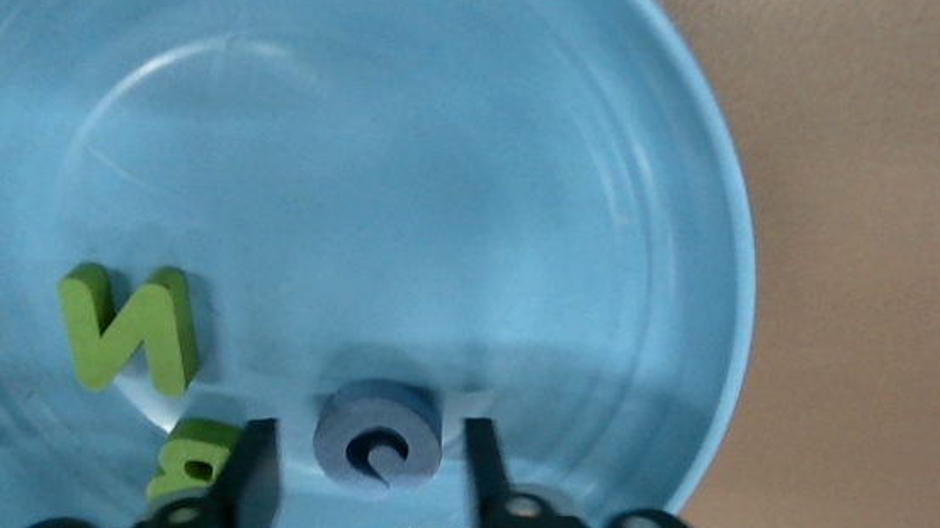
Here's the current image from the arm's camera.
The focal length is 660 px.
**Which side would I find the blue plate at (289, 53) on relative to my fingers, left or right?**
left

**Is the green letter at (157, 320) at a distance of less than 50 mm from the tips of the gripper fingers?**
nope

